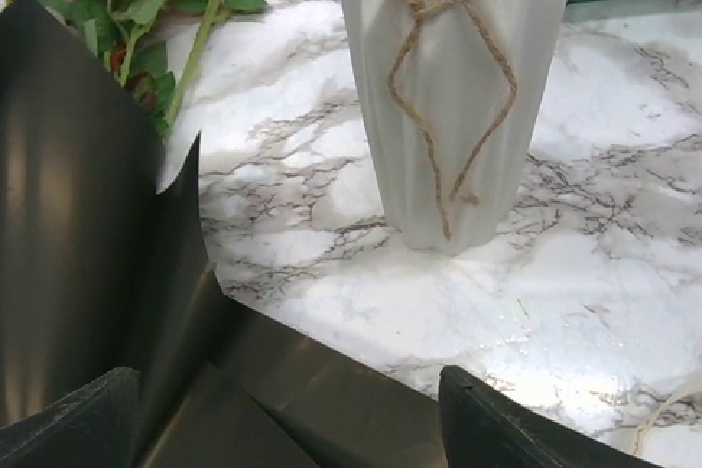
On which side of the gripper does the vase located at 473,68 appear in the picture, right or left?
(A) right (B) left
A
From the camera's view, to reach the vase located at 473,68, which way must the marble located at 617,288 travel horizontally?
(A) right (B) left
B
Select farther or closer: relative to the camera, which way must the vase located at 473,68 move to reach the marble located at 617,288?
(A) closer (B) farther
B
